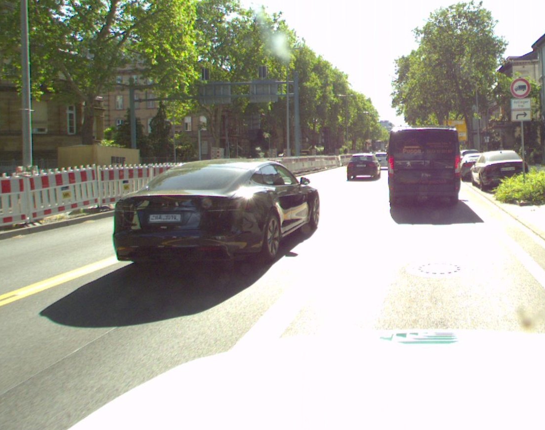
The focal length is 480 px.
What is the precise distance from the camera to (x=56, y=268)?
7.78m

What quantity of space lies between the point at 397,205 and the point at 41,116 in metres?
33.8

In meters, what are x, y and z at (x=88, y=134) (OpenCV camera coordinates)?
(-11.11, -5.30, 35.22)

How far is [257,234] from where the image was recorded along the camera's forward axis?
6.56m

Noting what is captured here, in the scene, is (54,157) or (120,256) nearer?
(120,256)

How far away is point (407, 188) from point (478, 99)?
45.0 metres

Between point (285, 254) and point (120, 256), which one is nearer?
point (120, 256)

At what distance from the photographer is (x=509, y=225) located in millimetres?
8752

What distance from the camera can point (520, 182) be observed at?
13470mm

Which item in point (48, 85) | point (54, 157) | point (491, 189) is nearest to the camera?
point (491, 189)

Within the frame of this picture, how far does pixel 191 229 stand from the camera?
6.05 meters

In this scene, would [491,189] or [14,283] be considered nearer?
[14,283]

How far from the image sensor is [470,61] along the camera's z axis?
49603 mm

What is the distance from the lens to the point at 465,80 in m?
46.1

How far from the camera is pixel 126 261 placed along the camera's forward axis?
245 inches

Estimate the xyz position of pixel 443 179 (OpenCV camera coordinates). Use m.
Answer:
(4.54, -0.88, 12.18)

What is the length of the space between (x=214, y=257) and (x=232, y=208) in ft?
1.88

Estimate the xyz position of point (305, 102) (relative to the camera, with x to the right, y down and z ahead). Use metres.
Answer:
(4.99, -15.73, 68.80)

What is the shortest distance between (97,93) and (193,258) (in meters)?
33.0

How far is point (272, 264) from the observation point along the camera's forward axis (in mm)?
7088

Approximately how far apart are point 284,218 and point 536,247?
5307 millimetres

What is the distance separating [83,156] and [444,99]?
34.4 m

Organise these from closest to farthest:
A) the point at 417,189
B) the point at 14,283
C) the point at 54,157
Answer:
the point at 14,283 → the point at 417,189 → the point at 54,157
